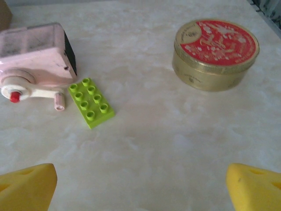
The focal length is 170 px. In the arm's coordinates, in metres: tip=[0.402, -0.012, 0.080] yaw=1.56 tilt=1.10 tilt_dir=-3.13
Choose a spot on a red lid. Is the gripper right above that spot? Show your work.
Red lid: at (214, 53)
Spot straight below the gripper: (145, 196)
Offset right in the picture ≈ 0.083 m
Offset up in the picture ≈ 0.136 m
Picture right, in the arm's axes = (cos(yaw), sin(yaw)) = (cos(1.56), sin(1.56)) = (0.011, 1.000)
Picture up, in the arm's axes = (-sin(yaw), cos(yaw)) = (-1.000, 0.011)
Move = offset right * picture right + offset up * picture up = 0.083 * (0.011, 1.000) + 0.136 * (-1.000, 0.011) = (-0.135, 0.084) m
Goal = tip + move = (0.402, -0.012) + (-0.135, 0.084) = (0.267, 0.072) m
Distance to move = sqrt((-0.135)^2 + 0.084^2) = 0.159 m
Lined up (within 0.02 m)? 0.159 >= 0.02, so no
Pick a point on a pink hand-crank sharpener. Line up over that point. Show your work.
Pink hand-crank sharpener: at (37, 57)
Spot straight below the gripper: (145, 196)
Offset right in the picture ≈ -0.109 m
Offset up in the picture ≈ 0.123 m
Picture right, in the arm's axes = (cos(yaw), sin(yaw)) = (cos(1.56), sin(1.56)) = (0.011, 1.000)
Picture up, in the arm's axes = (-sin(yaw), cos(yaw)) = (-1.000, 0.011)
Move = offset right * picture right + offset up * picture up = -0.109 * (0.011, 1.000) + 0.123 * (-1.000, 0.011) = (-0.124, -0.108) m
Goal = tip + move = (0.402, -0.012) + (-0.124, -0.108) = (0.278, -0.120) m
Distance to move = sqrt((-0.124)^2 + (-0.108)^2) = 0.164 m
Lined up already (within 0.02 m)? 0.164 >= 0.02, so no
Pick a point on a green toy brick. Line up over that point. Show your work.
Green toy brick: at (91, 102)
Spot straight below the gripper: (145, 196)
Offset right in the picture ≈ -0.058 m
Offset up in the picture ≈ 0.094 m
Picture right, in the arm's axes = (cos(yaw), sin(yaw)) = (cos(1.56), sin(1.56)) = (0.011, 1.000)
Picture up, in the arm's axes = (-sin(yaw), cos(yaw)) = (-1.000, 0.011)
Move = offset right * picture right + offset up * picture up = -0.058 * (0.011, 1.000) + 0.094 * (-1.000, 0.011) = (-0.095, -0.057) m
Goal = tip + move = (0.402, -0.012) + (-0.095, -0.057) = (0.307, -0.069) m
Distance to move = sqrt((-0.095)^2 + (-0.057)^2) = 0.111 m
Lined up already (within 0.02 m)? 0.111 >= 0.02, so no
